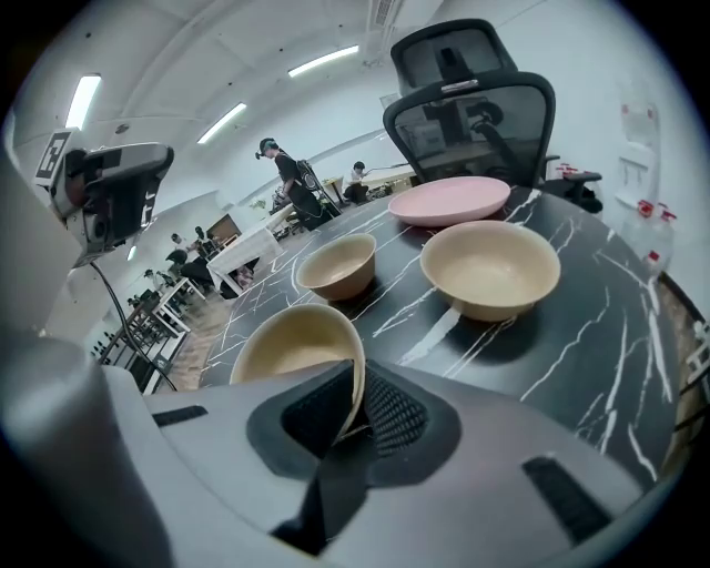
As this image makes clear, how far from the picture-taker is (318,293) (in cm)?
19.3

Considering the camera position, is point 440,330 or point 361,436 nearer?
point 361,436

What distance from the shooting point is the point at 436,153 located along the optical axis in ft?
1.436

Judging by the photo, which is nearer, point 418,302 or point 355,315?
point 418,302

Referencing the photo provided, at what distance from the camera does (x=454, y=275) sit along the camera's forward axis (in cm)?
16.4

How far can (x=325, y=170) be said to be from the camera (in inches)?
150.97

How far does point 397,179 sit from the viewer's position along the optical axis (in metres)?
0.776

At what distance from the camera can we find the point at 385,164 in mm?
1126

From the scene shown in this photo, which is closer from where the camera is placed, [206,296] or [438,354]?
[438,354]

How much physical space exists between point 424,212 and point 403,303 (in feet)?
0.796

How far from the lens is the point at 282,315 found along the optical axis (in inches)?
5.84

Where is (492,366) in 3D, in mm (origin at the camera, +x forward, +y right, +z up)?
(95, 99, -62)

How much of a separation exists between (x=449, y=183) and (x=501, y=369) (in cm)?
43.3

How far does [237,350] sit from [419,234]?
0.360m

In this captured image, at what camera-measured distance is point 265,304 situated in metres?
0.304

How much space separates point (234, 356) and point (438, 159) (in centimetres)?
74.0

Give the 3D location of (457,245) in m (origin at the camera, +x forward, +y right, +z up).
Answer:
(0.166, 0.111, 0.039)
